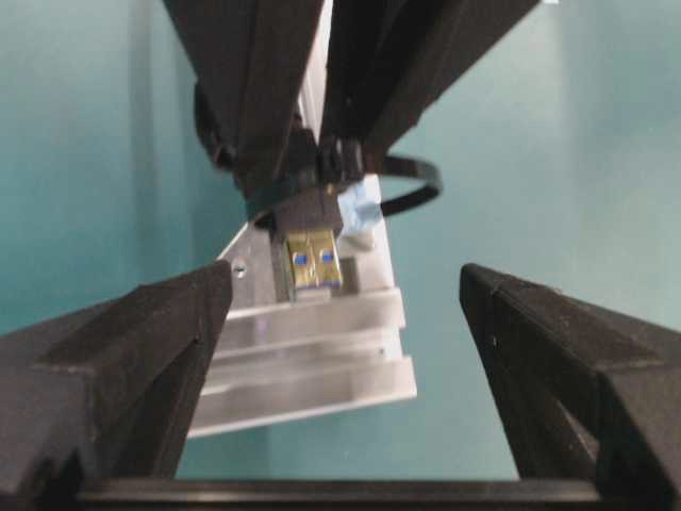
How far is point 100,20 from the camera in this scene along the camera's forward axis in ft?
0.702

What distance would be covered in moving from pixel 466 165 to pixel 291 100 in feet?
0.430

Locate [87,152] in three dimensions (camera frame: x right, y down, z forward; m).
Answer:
(-0.074, -0.030, 0.207)

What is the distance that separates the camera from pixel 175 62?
0.707ft

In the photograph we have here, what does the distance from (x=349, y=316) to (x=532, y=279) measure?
7.5cm

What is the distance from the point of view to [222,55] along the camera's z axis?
0.097 meters

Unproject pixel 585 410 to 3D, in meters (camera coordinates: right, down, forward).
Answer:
(0.037, 0.023, 0.098)

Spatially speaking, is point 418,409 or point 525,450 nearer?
point 525,450

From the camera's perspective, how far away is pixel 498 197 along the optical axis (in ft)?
0.743

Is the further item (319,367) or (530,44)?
(530,44)

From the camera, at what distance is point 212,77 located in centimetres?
10.3

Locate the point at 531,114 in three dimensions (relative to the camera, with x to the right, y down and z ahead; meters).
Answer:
(0.069, -0.047, 0.232)

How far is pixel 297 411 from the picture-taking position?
17.8 centimetres

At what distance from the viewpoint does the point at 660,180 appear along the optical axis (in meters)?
0.236

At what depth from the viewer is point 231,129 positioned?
114mm

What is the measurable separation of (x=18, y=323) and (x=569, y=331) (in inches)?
6.18

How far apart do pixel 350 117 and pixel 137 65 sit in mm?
120

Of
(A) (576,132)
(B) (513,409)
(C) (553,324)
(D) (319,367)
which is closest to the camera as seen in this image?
(C) (553,324)

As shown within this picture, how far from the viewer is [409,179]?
0.420 ft

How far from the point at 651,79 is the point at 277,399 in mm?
176

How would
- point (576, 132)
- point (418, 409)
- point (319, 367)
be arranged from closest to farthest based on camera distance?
point (319, 367), point (418, 409), point (576, 132)

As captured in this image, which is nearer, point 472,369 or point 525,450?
point 525,450

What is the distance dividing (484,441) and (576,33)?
0.476 feet
